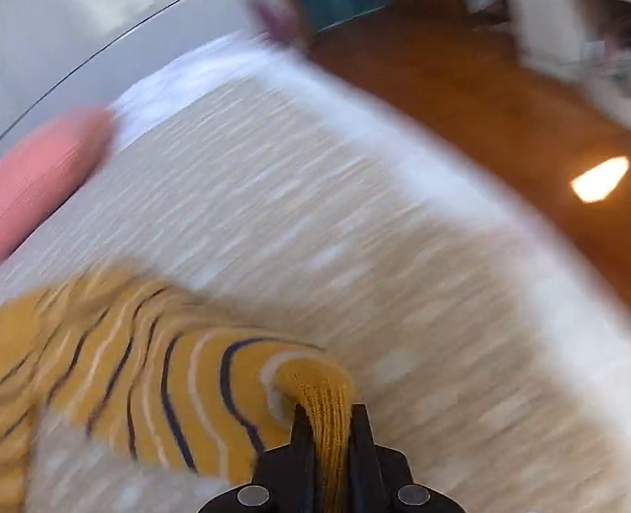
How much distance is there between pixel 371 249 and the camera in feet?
0.932

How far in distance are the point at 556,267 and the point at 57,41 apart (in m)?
2.362

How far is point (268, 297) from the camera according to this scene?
292mm

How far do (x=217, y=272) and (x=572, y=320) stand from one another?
0.891 feet

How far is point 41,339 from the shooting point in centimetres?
35.4

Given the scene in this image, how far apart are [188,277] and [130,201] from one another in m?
0.265

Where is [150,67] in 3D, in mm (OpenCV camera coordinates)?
(-883, -1046, 1885)

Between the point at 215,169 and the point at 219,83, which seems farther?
the point at 219,83

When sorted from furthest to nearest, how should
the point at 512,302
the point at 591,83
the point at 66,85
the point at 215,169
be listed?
the point at 66,85
the point at 591,83
the point at 215,169
the point at 512,302

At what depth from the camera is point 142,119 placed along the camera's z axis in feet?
2.838

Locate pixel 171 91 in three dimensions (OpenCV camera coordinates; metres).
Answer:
(-0.370, -0.436, 0.939)

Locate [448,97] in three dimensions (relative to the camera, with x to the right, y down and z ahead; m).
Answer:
(0.578, -0.721, 1.632)

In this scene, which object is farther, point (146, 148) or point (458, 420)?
point (146, 148)

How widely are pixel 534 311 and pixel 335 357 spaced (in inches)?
4.80

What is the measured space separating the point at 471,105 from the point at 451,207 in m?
1.497

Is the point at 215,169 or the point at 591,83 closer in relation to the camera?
the point at 215,169

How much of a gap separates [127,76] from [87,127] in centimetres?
158.4

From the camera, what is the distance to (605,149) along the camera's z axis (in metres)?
1.111

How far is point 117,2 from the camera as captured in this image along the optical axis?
161.0cm

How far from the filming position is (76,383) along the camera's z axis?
0.284m

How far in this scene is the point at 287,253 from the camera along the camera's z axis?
31.6 centimetres

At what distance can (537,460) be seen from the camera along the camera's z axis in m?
0.151

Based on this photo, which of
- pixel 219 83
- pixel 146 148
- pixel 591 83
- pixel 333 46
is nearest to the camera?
pixel 146 148
